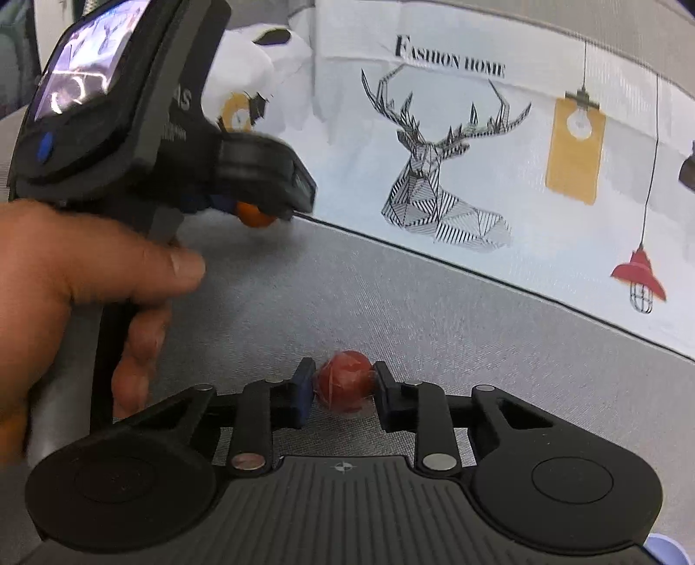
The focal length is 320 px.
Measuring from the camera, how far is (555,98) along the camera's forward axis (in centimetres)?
24.3

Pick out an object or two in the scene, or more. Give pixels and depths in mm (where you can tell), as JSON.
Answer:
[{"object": "white fabric wall", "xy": [521, 196], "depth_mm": 273}, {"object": "orange fruit", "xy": [254, 215]}, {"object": "small red fruit", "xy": [344, 385], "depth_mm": 129}]

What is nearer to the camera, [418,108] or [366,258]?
[366,258]

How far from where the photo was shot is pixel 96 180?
2.61 inches

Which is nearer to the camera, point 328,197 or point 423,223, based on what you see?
point 423,223

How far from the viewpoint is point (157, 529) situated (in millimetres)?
34

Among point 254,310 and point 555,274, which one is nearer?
point 254,310

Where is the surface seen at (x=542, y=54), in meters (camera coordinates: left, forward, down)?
(-0.212, 0.230, -0.255)

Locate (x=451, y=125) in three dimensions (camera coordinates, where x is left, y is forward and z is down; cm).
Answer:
(-11.2, 30.0, -17.5)

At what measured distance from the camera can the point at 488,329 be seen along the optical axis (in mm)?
211

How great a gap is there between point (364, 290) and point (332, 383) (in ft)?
0.371

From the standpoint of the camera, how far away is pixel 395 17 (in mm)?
270

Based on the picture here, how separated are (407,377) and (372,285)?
77 millimetres

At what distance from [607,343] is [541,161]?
18.6 centimetres

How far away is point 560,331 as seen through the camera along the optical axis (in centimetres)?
20.6

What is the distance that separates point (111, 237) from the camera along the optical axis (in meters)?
0.086

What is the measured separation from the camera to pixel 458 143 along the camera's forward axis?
0.975ft

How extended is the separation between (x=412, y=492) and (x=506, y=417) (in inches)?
1.78
